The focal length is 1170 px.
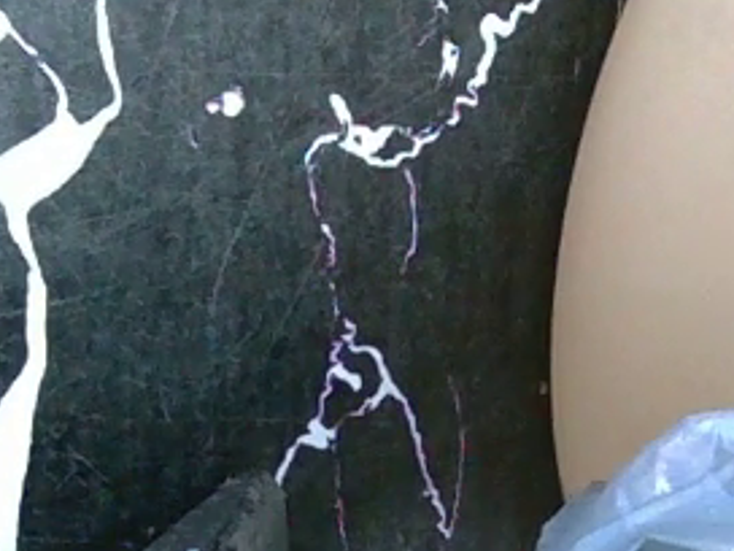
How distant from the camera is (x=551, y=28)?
16.0 cm

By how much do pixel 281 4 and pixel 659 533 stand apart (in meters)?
0.07

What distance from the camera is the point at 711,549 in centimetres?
11.7

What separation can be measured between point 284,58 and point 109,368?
4.1 cm

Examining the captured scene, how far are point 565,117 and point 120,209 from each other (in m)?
0.07

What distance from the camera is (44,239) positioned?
125 mm

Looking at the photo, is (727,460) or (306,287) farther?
(306,287)

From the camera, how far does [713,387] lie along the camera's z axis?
0.470 ft

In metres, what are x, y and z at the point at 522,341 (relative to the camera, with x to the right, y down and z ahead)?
(0.023, 0.010, 0.172)

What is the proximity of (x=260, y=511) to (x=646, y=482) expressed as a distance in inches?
1.83

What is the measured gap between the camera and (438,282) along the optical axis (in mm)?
159

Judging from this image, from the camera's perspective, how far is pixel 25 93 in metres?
0.12

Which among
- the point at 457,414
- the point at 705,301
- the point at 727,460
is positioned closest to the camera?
the point at 727,460

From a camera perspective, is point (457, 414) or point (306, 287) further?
point (457, 414)

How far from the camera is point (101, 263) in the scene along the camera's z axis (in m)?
0.13

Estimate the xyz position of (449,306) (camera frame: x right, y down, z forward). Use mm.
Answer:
(12, 4, 162)

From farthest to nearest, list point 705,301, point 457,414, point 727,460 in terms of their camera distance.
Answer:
point 457,414
point 705,301
point 727,460

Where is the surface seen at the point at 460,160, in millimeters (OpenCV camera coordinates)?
(13, -15, 156)

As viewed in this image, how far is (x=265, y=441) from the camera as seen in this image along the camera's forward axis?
0.15 m

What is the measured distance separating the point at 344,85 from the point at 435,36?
0.01 metres

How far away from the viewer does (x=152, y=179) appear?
0.429 feet

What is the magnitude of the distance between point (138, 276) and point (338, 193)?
2.8cm
